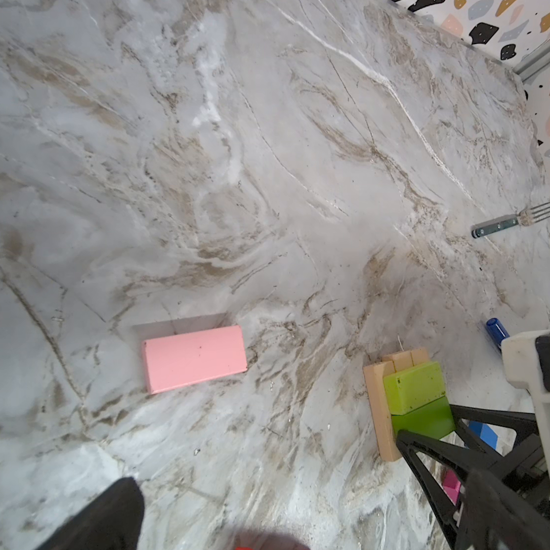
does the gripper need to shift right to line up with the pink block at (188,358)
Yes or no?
No.
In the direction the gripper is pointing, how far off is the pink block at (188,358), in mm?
~108 millimeters.
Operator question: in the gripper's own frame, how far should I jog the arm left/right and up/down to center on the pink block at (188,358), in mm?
Left 70 millimeters, down 30 millimeters.
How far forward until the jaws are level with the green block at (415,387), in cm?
~16.2 centimeters.
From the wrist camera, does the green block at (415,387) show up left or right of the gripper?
Right.
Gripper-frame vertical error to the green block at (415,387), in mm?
Down 97 millimeters.
